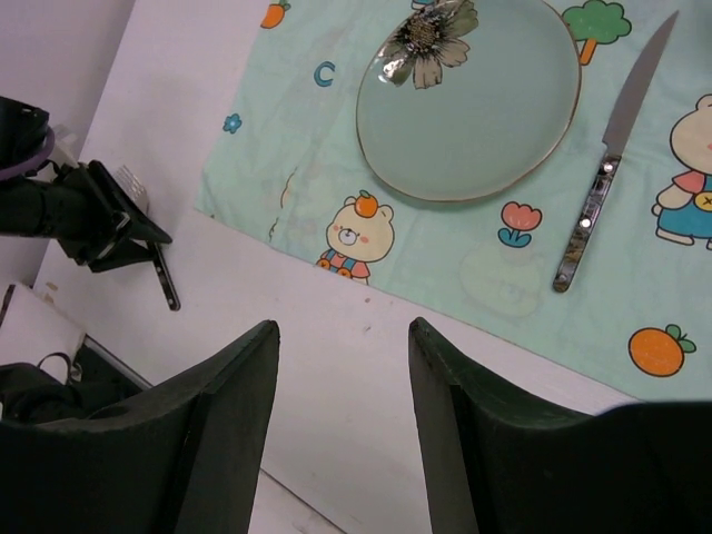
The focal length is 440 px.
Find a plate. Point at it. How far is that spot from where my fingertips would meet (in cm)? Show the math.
Where the fingertips would meet: at (342, 327), depth ≈ 14.9 cm
Plate: at (468, 94), depth ≈ 39.8 cm
Forward = object depth - fingertip depth = 39.8 - 14.9 = 24.9 cm
Right of the fingertips ≈ 10.6 cm
Down from the fingertips ≈ -18.0 cm
Total distance = sqrt(forward^2 + right^2 + down^2) = sqrt(24.9^2 + 10.6^2 + (-18.0)^2) = 32.5 cm
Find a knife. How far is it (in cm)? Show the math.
Position in the image: (631, 97)
Edge pixels: (555, 291), (659, 28)
Apparent span = sqrt((659 - 555)^2 + (291 - 28)^2) = 283 px
Actual span ≈ 22.1 cm
Distance = focal length * actual span / apparent span = 440 * 22.1 / 283 = 34.4 cm
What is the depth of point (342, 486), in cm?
41.2
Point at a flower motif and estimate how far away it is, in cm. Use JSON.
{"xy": [424, 45], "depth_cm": 42.0}
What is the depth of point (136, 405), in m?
0.08
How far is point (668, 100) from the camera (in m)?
0.33
